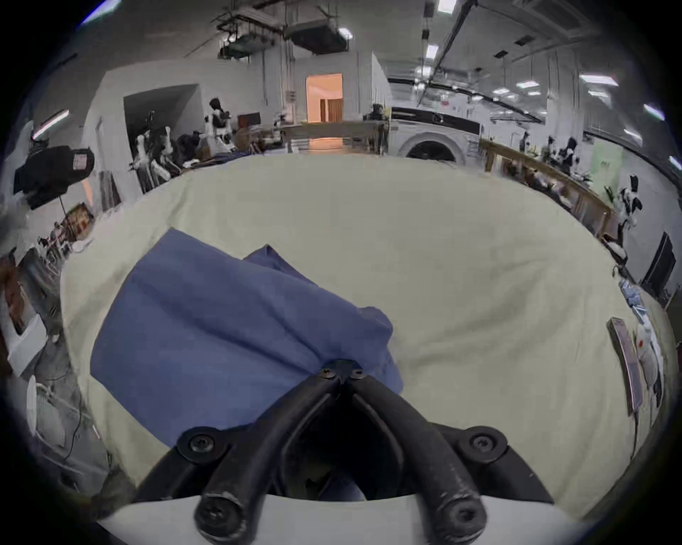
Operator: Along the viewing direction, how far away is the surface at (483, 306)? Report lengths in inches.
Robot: 6.1 in.
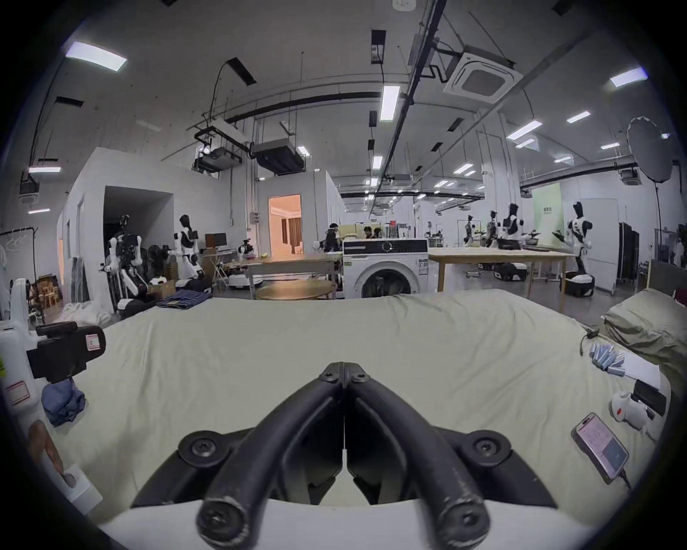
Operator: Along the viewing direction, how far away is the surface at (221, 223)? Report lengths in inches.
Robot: 211.3 in.
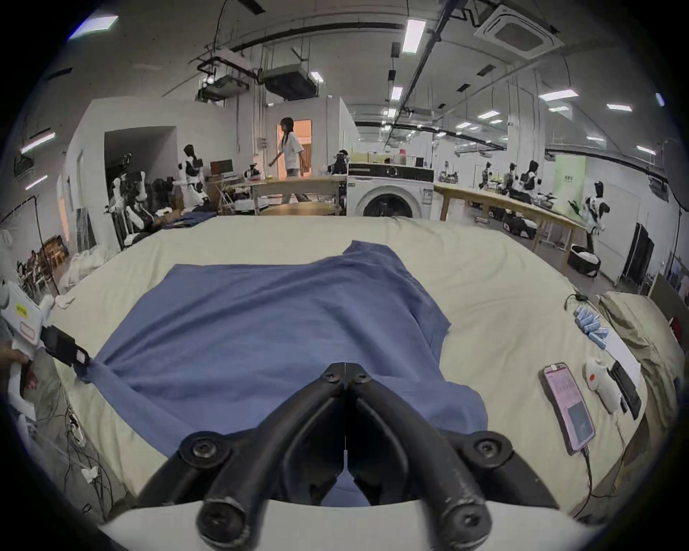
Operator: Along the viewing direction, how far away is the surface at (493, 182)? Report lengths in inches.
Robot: 185.5 in.
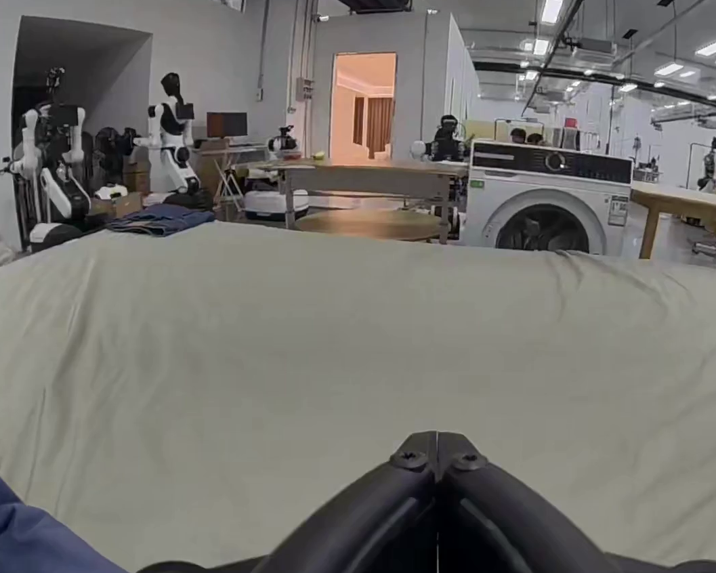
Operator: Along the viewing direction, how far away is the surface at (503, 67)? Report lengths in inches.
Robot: 263.9 in.
